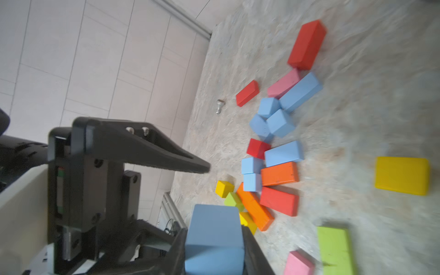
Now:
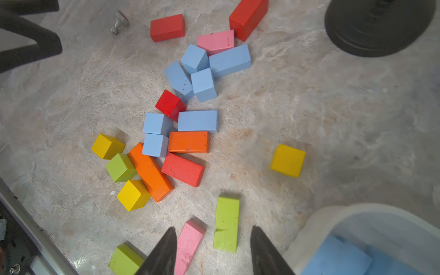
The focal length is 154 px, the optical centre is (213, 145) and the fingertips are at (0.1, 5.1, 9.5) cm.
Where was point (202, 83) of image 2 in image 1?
[276, 123]
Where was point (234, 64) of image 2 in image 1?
[303, 94]
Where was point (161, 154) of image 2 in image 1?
[256, 189]
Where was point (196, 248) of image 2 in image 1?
out of view
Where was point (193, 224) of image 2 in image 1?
[298, 256]
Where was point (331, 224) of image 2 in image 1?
out of view
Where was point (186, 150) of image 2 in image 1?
[276, 182]
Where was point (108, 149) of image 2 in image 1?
[223, 191]
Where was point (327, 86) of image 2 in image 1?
out of view
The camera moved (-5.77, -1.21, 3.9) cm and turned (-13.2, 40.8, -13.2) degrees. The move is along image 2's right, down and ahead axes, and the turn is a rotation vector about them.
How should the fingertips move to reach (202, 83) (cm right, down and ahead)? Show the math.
Match in image 1: (276, 123)
Lens distortion: small
Corrected for the turn = (276, 123) rotated by (13.2, -40.8, 13.2) degrees = (170, 88)
Parallax in x = 170 - 202 = -32 px
Pixels from centre = 170 - 213 = -43 px
Depth = (focal length * move right - pixels from centre * move ahead) / parallax = (154 * (-5.77) - (-43) * 3.9) / (-32) = (-888.58 - (-167.7)) / (-32) = -720.88 / (-32) = 22.5 cm
Right of the camera ≈ -1.6 cm
Down from the camera ≈ -8.5 cm
From the fingertips = (right, down, depth) - fingertips = (-1.6, -8.5, 22.5) - (0.1, 5.1, 9.5) = (-1.7, -13.6, 13.0) cm
Between the fingers? no
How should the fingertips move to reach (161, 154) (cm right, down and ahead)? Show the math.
Match in image 1: (256, 189)
Lens distortion: small
Corrected for the turn = (256, 189) rotated by (13.2, -40.8, 13.2) degrees = (134, 149)
Parallax in x = 134 - 161 = -27 px
Pixels from centre = 134 - 213 = -79 px
Depth = (focal length * move right - pixels from centre * move ahead) / parallax = (154 * (-5.77) - (-79) * 3.9) / (-27) = (-888.58 - (-308.1)) / (-27) = -580.48 / (-27) = 21.5 cm
Right of the camera ≈ -7.3 cm
Down from the camera ≈ 1.1 cm
From the fingertips = (right, down, depth) - fingertips = (-7.3, 1.1, 21.5) - (0.1, 5.1, 9.5) = (-7.4, -4.0, 12.0) cm
Between the fingers? no
